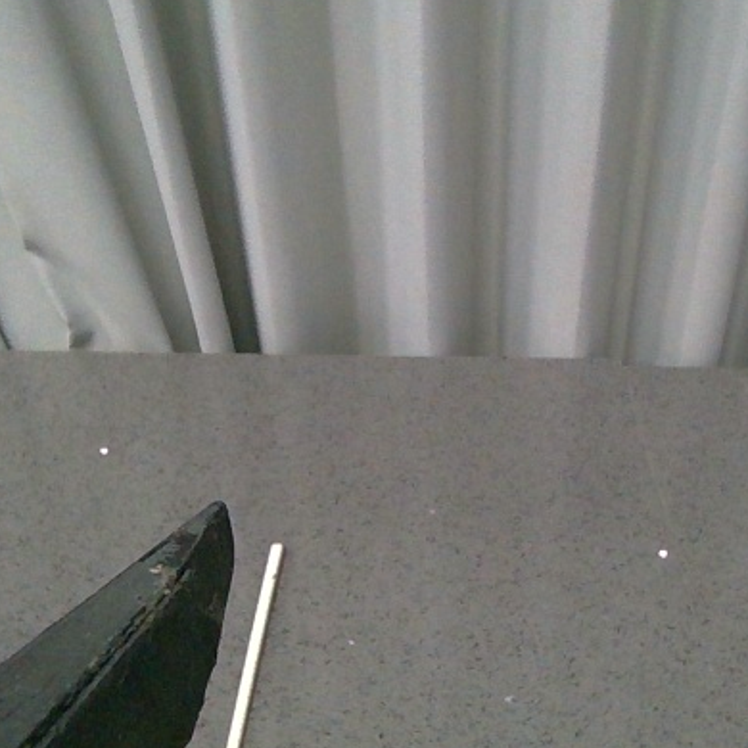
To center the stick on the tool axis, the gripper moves 12.9 centimetres left and 28.1 centimetres down.
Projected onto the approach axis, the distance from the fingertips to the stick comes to 28.0 centimetres.
